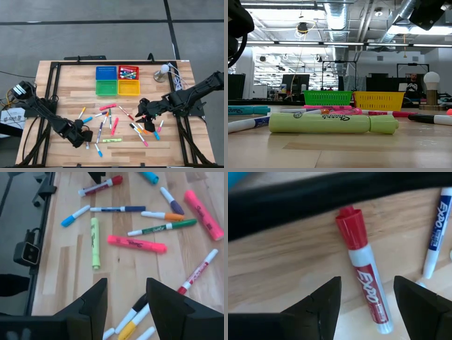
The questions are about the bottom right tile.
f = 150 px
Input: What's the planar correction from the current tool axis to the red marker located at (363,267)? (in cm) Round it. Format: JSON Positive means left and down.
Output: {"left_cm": 0, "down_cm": -1}
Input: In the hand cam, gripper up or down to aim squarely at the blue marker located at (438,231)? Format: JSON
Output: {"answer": "up"}
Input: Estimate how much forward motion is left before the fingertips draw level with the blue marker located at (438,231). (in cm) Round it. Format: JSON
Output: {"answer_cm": 4}
